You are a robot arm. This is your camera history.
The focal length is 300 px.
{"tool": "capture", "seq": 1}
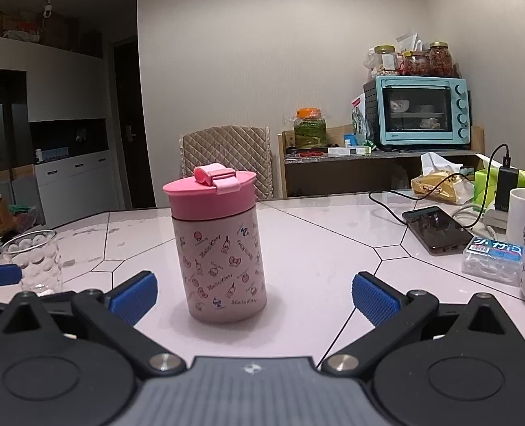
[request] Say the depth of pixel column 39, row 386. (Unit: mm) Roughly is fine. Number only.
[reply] 38
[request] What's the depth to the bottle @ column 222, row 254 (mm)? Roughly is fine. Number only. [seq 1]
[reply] 269
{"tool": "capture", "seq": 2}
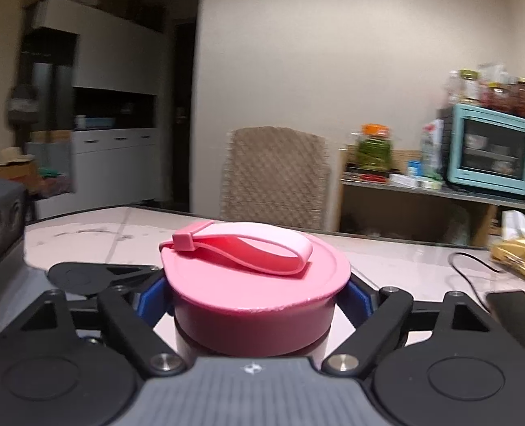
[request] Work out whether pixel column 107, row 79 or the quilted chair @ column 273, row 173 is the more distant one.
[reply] pixel column 107, row 79
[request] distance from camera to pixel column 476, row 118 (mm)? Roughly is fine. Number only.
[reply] 851
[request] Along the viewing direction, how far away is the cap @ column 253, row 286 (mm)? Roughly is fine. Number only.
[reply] 115
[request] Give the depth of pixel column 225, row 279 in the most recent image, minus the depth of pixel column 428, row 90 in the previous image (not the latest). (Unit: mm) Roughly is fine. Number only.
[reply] -948
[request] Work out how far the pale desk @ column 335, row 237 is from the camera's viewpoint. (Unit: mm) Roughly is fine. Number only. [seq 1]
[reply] 486
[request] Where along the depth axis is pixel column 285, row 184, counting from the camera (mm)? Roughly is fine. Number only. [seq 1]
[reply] 1153
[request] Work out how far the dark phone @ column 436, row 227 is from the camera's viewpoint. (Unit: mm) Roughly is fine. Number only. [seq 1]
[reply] 425
